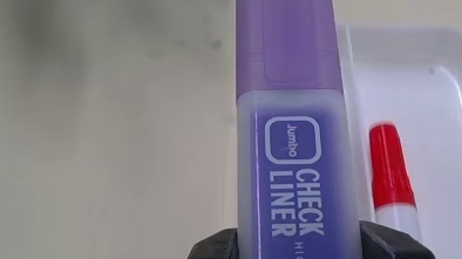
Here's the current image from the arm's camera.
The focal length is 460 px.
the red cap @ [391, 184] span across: 1.2 cm
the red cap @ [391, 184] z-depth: 15.4 cm
